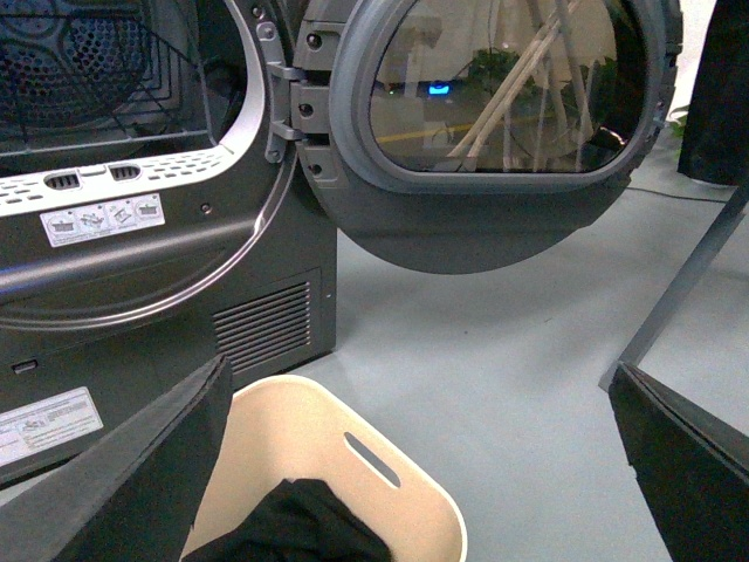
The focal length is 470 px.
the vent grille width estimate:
15.3 cm
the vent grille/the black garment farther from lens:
the vent grille
